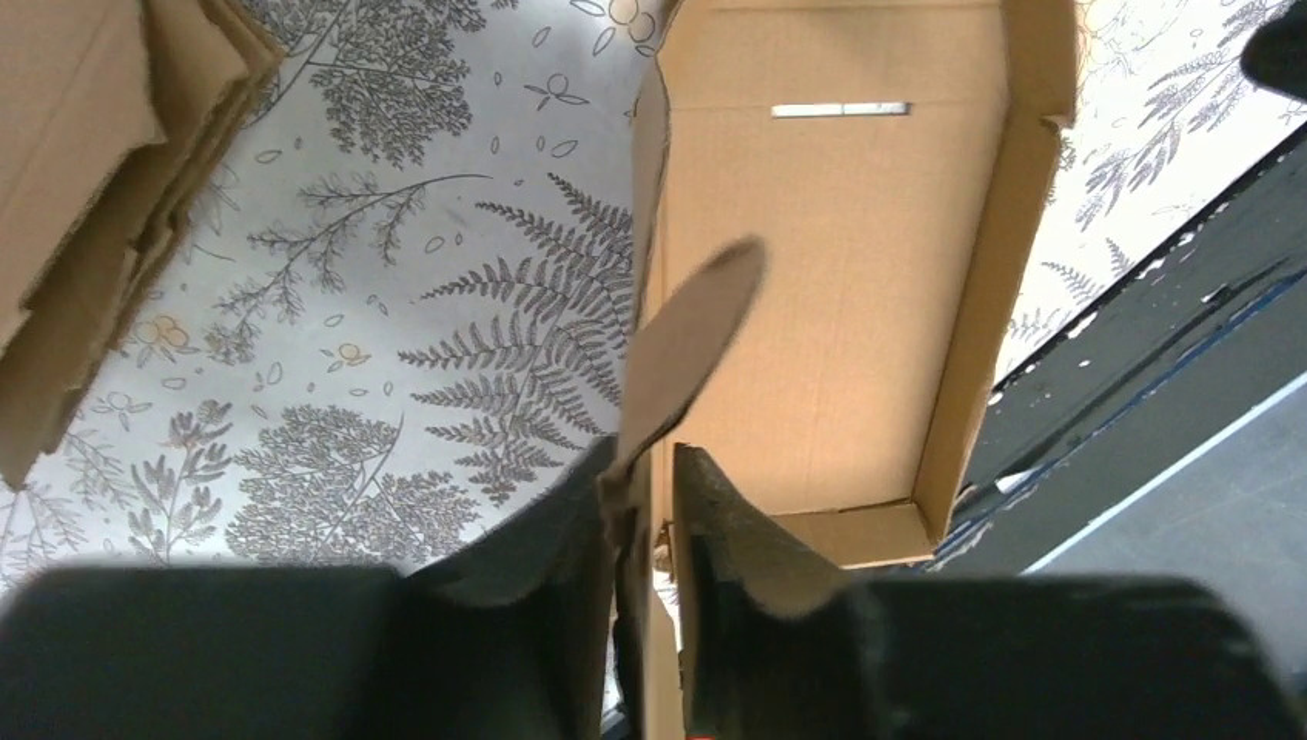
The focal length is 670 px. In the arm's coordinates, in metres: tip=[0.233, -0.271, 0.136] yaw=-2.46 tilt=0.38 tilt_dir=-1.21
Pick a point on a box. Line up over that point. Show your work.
Box: pixel (137, 76)
Going straight down, the gripper lands at: (611, 270)
Offset right in the image ≈ -0.109 m
Offset up in the image ≈ 0.075 m
Image right, in the arm's axes = (cos(yaw), sin(yaw)) = (cos(-2.46), sin(-2.46)) = (-0.777, -0.630)
Image up, in the arm's axes = (-sin(yaw), cos(yaw)) = (0.630, -0.777)
Move = offset right × image right + offset up × image up = -0.109 × (-0.777, -0.630) + 0.075 × (0.630, -0.777) = (0.132, 0.010) m
Goal = tip + move = (0.233, -0.271) + (0.132, 0.010) = (0.365, -0.261) m
Distance to move = √(0.132² + 0.010²) = 0.132 m
Already lined up (within 0.02 m)? 0.132 ≥ 0.02, so no
